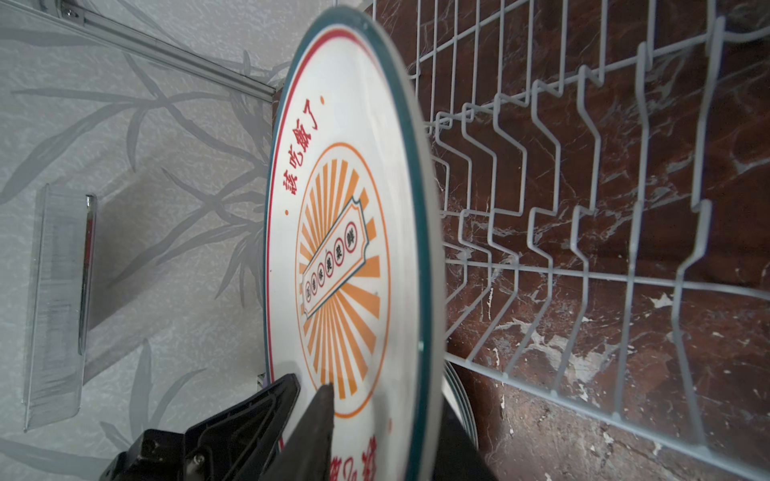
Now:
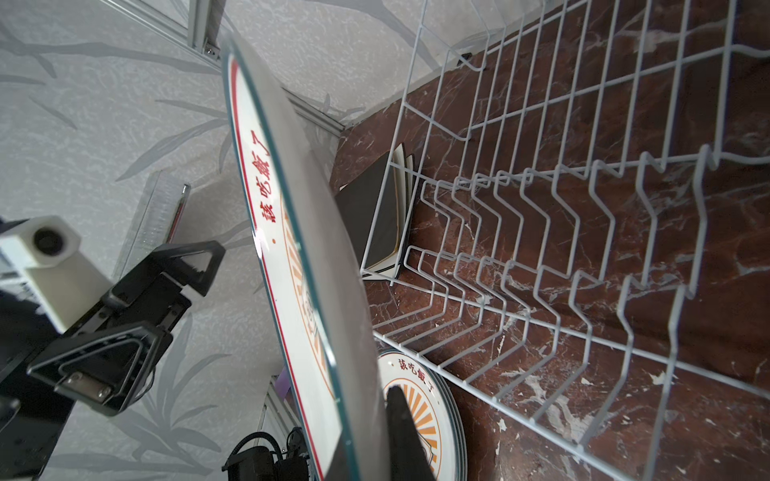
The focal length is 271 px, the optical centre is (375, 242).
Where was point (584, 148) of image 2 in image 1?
[551, 60]
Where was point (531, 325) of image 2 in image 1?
[520, 272]
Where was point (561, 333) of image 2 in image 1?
[554, 275]
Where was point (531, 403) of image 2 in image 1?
[531, 352]
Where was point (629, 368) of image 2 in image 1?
[633, 298]
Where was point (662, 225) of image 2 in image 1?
[650, 133]
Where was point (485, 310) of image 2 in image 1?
[468, 266]
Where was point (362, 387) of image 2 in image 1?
moved
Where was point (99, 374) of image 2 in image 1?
out of view
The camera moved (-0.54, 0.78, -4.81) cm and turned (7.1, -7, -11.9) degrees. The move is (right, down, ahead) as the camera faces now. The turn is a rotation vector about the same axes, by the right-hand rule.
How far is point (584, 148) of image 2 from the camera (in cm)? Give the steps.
Match in image 1: (551, 60)
Lens distortion: small, but non-square pixels can throw off triangulation
Estimated depth ≈ 28.7 cm
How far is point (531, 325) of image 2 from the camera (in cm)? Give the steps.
Match in image 1: (520, 272)
Lens distortion: small
With the camera's turn undone = (520, 272) rotated by (-7.1, 7, 11.9) degrees = (557, 347)
Parallax in x = 557 − 531 = 26 px
Pixels from centre = 557 − 375 = 182 px
Depth = (focal length × move right − pixels from centre × move ahead) ÷ parallax = (271 × (-0.54) − 182 × (-4.81)) ÷ 26 = (-146.34 − (-875.42)) ÷ 26 = 729.08 ÷ 26 = 28.0 cm
